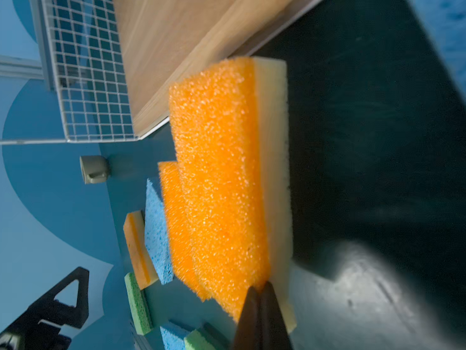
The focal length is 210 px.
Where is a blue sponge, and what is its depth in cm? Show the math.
Pixel: (156, 233)
Edges: (147, 179), (163, 284)
Apparent size = √((163 − 147)² + (284 − 179)²) = 106 px
True size ≈ 13.7 cm
Distance = focal length × true size / apparent size = 210 × 13.7 / 106 = 27.1 cm
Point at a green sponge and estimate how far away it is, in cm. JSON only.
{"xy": [139, 309], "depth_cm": 42.9}
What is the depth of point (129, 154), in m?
0.38
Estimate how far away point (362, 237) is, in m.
0.10
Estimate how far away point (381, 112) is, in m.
0.09
